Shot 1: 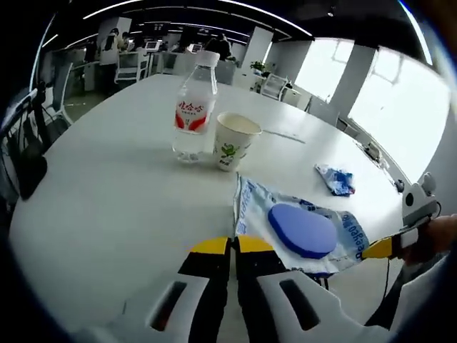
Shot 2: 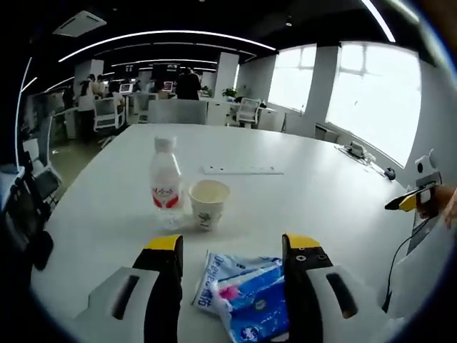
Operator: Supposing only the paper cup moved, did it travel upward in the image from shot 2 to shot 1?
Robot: Yes
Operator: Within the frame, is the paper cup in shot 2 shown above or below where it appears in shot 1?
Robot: Below
